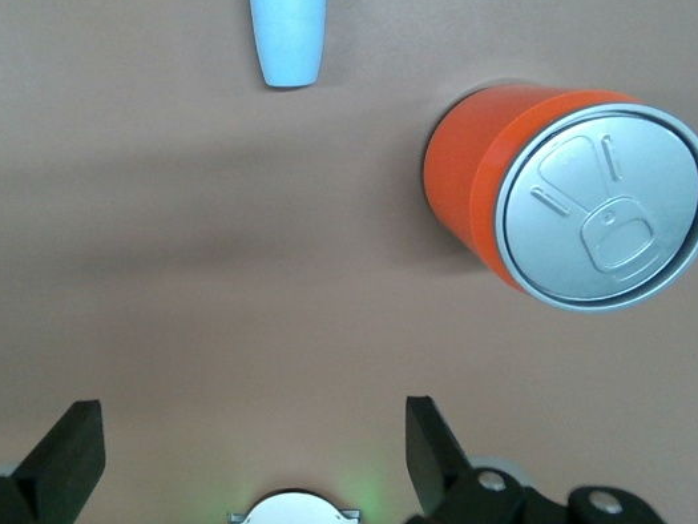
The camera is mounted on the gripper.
- To put the grey pull-tab lid at the image centre by sliding the object itself, should it move right or left?
- Left.
- Seen from the camera, would moving rightward make the gripper's sideways miss of the grey pull-tab lid worse?
- No.
